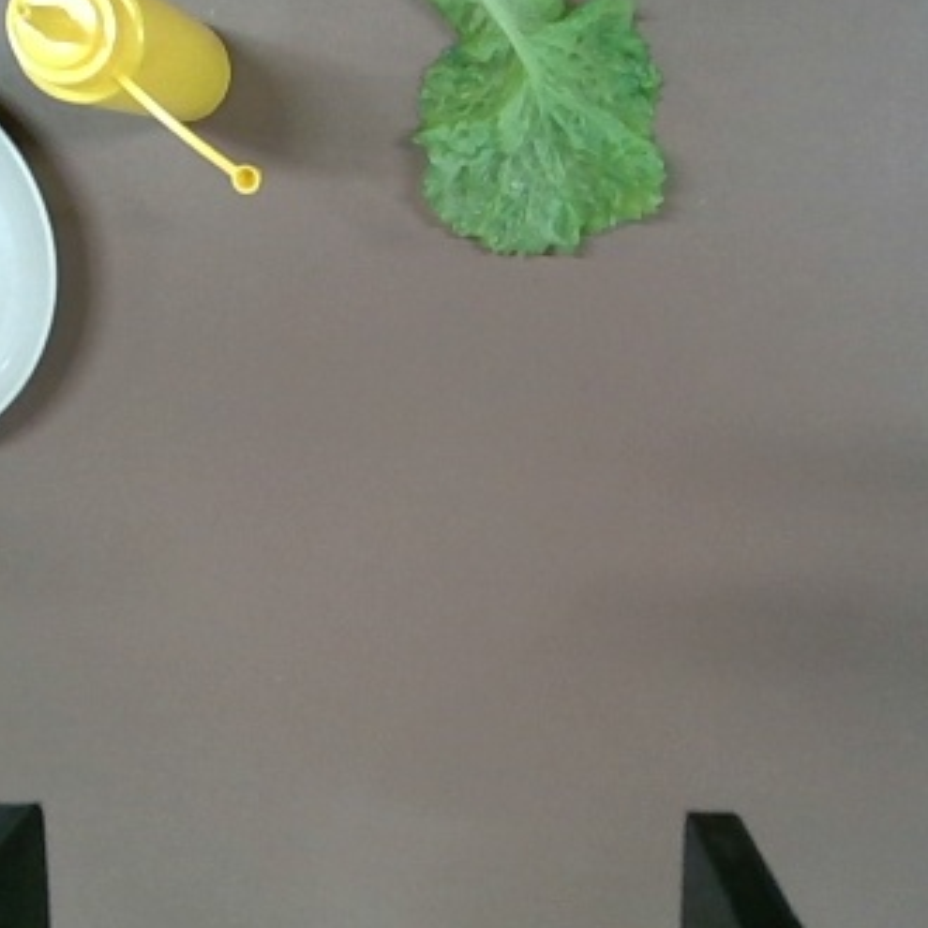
For the yellow mustard bottle at (113, 37) to get to the lettuce leaf at (530, 88), it must be dragged across the image to the right.
The vertical direction in the image that takes the gripper away from the lettuce leaf at (530, 88) is down.
